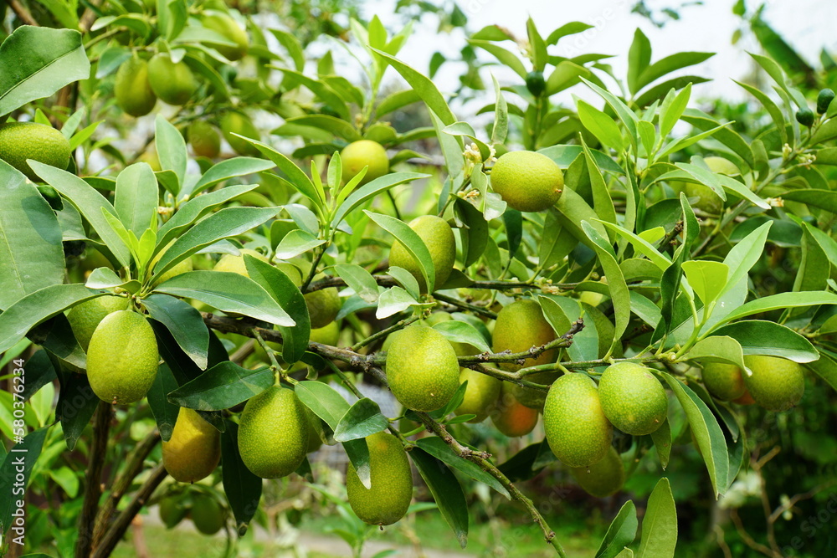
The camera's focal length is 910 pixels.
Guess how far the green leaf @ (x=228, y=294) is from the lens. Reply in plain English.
The z-distance from the camera to the green leaf @ (x=228, y=294) is 14.7 inches.

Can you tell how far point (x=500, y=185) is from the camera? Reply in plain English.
Looking through the camera, point (x=500, y=185) is about 15.7 inches away.

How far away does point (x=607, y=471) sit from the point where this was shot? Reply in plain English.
The distance from the camera to point (x=607, y=471) is 18.5 inches.

